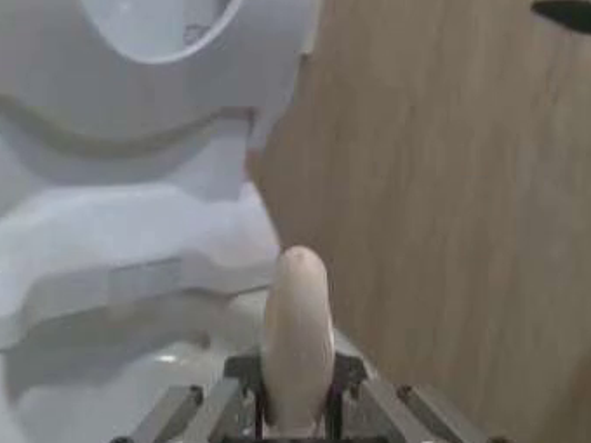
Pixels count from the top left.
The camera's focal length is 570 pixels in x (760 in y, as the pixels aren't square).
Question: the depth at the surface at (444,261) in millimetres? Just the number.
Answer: 830

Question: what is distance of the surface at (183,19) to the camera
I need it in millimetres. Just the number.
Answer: 585

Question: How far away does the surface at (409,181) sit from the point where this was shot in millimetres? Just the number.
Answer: 860

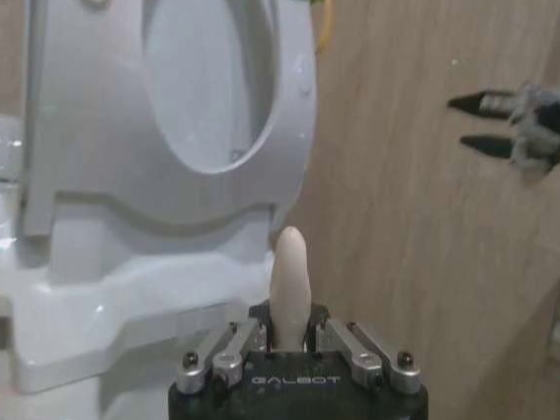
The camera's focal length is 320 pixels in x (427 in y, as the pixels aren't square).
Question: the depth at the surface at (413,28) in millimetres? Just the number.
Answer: 696

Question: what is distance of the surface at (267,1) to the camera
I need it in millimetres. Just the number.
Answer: 462

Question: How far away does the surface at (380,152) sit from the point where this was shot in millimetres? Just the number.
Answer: 752

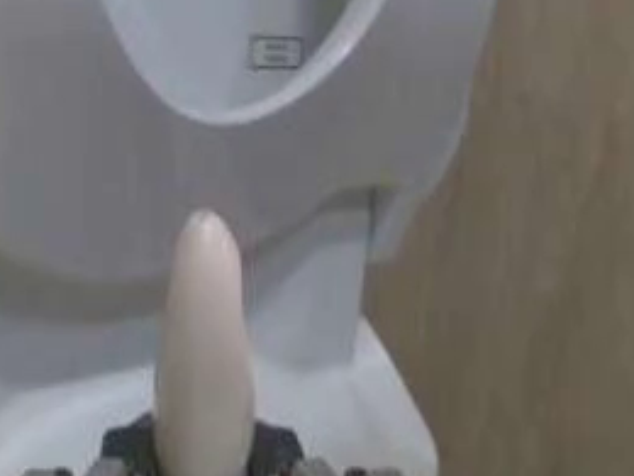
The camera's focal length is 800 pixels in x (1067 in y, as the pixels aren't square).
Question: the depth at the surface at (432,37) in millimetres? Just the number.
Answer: 405

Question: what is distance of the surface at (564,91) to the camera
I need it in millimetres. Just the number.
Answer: 723

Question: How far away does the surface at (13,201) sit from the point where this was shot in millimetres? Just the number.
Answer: 270

